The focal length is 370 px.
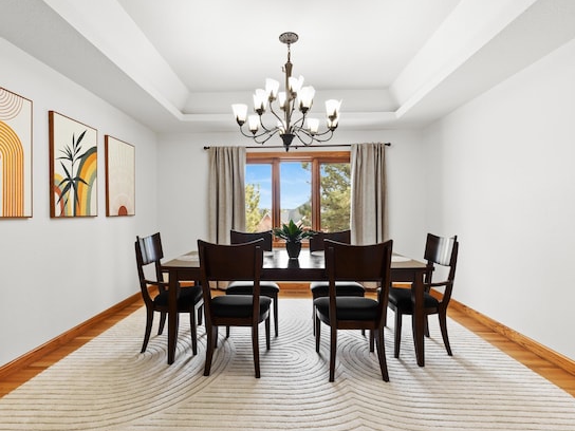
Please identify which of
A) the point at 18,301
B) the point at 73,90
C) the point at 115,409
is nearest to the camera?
the point at 115,409

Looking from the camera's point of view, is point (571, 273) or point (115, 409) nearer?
point (115, 409)

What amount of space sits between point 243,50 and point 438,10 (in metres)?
1.67

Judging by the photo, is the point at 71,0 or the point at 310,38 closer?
the point at 71,0

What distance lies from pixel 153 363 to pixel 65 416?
2.36ft

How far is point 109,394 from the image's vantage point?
2146mm

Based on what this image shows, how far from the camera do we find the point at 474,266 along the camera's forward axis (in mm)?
3924

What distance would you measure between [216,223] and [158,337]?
2210mm

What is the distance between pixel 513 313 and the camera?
10.7ft

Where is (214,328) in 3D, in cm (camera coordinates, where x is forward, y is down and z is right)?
(275, 84, -55)

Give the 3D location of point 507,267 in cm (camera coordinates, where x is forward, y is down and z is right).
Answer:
(334, 46, 192)

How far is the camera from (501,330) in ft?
11.1

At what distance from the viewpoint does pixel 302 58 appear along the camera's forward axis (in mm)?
3709

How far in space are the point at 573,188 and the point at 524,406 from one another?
4.81ft

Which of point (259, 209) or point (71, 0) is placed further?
point (259, 209)

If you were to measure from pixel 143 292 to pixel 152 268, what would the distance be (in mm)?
2440

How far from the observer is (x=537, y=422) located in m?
1.96

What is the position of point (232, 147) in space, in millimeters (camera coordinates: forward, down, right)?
(5152, -956, -781)

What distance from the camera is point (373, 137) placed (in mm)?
5201

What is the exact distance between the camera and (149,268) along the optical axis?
5.06 metres

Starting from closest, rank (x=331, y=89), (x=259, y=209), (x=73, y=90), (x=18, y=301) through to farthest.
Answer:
(x=18, y=301), (x=73, y=90), (x=331, y=89), (x=259, y=209)

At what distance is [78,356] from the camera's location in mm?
2712

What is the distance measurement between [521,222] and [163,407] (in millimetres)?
3017
